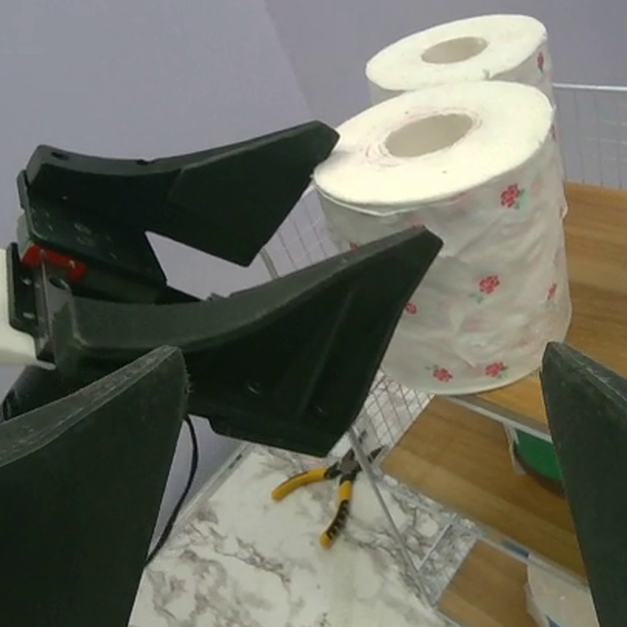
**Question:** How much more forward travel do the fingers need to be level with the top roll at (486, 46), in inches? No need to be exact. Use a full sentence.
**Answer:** Along the gripper's pointing direction, the top roll at (486, 46) lies ahead of the fingertips by 10 in.

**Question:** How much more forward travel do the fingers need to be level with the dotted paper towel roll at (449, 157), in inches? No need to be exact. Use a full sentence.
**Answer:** Along the gripper's pointing direction, the dotted paper towel roll at (449, 157) lies ahead of the fingertips by 5 in.

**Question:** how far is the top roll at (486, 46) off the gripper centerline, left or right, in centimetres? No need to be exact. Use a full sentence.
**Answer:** The lateral shift required before the jaws line up with the top roll at (486, 46) is 7 cm to the right.

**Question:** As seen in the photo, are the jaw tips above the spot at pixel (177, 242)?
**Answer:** No.

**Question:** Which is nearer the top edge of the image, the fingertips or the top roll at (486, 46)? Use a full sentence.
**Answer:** The top roll at (486, 46) is closer to the top edge than the fingertips.

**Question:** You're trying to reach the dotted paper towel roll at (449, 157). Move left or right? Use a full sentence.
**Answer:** Compared with the jaws, the dotted paper towel roll at (449, 157) is off to the right.

